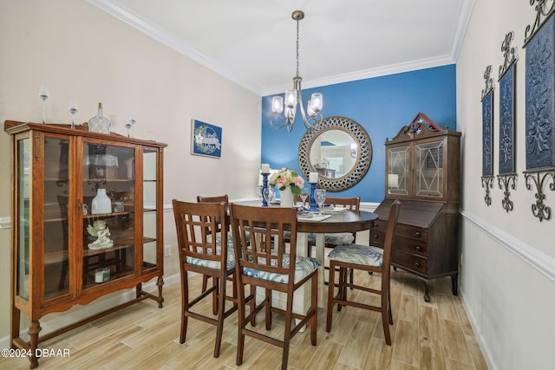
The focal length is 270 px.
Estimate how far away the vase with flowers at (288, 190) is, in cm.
223.0
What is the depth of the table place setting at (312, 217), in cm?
198.3
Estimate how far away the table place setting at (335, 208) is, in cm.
255.4
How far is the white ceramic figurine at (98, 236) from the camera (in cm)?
204.9
